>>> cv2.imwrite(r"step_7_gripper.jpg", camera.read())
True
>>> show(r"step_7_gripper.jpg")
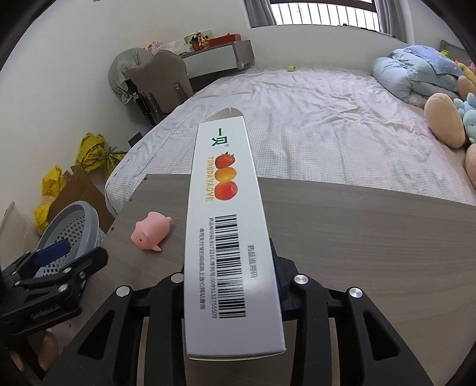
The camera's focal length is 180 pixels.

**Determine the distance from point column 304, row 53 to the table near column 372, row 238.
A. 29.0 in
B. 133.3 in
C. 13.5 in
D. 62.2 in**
D.

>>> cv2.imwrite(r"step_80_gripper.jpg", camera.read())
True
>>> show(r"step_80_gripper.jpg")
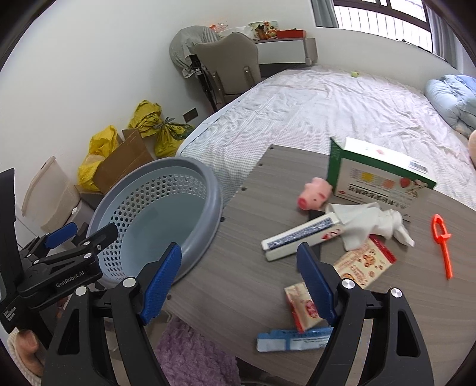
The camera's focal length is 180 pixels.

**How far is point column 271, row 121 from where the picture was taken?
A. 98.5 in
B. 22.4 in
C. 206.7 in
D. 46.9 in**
B.

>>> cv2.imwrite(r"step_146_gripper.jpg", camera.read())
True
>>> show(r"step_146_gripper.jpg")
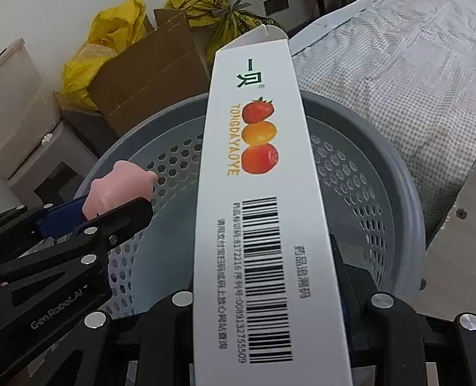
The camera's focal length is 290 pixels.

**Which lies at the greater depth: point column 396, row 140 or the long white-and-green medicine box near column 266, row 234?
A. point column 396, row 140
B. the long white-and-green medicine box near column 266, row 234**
A.

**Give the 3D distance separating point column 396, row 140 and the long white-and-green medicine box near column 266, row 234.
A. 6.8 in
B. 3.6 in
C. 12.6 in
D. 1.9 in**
C.

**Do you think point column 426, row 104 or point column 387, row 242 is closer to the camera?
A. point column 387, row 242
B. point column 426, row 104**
A.

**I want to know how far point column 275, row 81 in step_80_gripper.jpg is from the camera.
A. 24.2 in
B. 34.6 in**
B.

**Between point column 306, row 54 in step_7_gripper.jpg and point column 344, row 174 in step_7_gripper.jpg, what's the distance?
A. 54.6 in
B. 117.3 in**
A.

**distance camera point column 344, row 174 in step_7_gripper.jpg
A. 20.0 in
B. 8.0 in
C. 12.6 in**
C.

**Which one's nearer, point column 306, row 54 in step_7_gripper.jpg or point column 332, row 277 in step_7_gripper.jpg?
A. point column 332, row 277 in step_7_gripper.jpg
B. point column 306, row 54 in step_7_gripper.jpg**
A.

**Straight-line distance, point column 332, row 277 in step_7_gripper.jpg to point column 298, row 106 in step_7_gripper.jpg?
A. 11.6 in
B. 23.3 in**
B.

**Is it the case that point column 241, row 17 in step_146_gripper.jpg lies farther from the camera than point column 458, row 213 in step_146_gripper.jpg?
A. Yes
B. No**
A.

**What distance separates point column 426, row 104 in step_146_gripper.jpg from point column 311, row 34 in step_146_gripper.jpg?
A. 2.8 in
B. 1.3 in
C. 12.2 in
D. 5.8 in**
C.

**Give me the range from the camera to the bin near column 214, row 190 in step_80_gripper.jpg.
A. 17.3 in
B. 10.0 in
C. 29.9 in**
B.

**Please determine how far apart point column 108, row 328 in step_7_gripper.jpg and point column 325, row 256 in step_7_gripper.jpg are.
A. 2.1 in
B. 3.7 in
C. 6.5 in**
C.

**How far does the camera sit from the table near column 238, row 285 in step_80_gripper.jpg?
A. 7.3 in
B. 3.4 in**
A.

